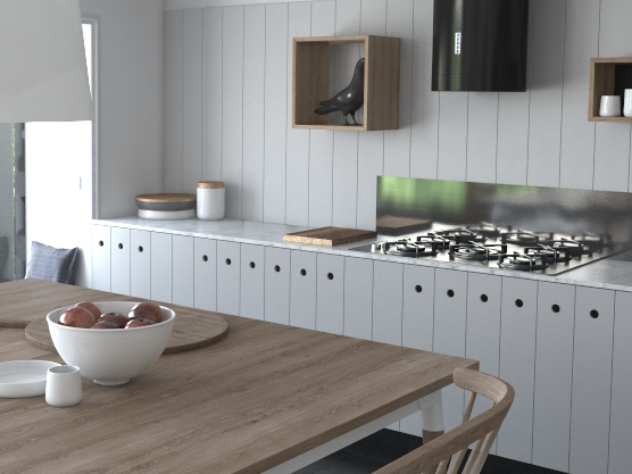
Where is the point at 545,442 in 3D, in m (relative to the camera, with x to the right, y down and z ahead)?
(0.91, 0.82, 4.12)

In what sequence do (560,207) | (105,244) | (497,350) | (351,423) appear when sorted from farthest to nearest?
(105,244) > (560,207) > (497,350) > (351,423)

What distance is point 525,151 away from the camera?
15.2 feet

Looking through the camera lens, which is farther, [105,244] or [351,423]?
[105,244]

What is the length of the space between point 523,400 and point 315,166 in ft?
5.79

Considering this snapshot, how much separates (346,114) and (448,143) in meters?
0.53

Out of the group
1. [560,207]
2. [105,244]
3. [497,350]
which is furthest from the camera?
[105,244]

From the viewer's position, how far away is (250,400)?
2.35 metres

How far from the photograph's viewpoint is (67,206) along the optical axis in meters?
5.65

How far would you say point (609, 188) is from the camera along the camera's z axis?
14.5 ft

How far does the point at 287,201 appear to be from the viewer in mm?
5447

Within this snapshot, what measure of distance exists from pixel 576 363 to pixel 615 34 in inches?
55.9

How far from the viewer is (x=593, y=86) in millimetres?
4166

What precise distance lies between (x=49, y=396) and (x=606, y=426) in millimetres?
2441

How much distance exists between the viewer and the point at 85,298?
11.3ft

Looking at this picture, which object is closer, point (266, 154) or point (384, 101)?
point (384, 101)

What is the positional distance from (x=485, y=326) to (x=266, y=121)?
1.88m

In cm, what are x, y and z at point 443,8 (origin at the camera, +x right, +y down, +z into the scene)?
(55, -99, 434)

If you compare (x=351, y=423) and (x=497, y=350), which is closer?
(x=351, y=423)

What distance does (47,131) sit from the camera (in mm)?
5687

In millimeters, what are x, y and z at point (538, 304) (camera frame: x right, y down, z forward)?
(881, 263, 4065)

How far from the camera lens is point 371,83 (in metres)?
4.75

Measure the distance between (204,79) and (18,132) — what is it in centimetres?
114
